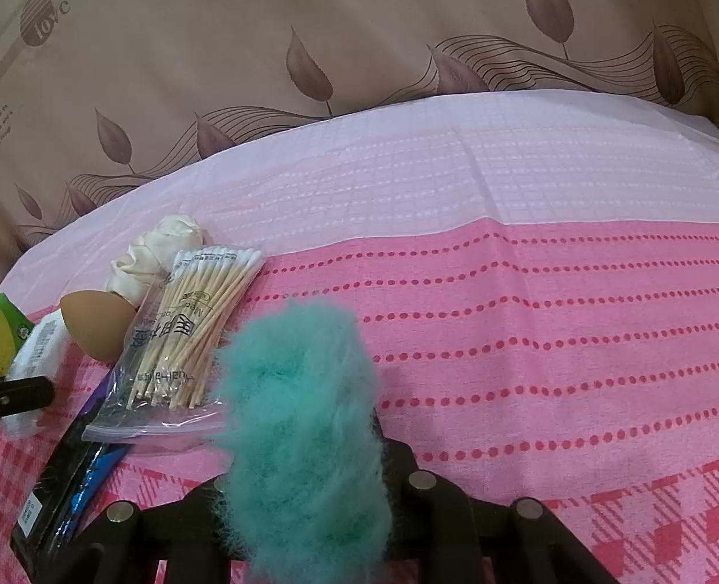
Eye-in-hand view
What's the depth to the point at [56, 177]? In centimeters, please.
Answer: It's 40.0 cm away.
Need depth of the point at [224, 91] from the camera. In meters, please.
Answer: Close to 0.324 m.
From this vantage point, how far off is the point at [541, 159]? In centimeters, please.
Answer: I'd say 21.3 cm.
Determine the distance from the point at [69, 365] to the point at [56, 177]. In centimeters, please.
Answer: Just about 42.5 cm.
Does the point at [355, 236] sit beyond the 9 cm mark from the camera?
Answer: yes
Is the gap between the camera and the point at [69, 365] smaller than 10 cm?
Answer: no
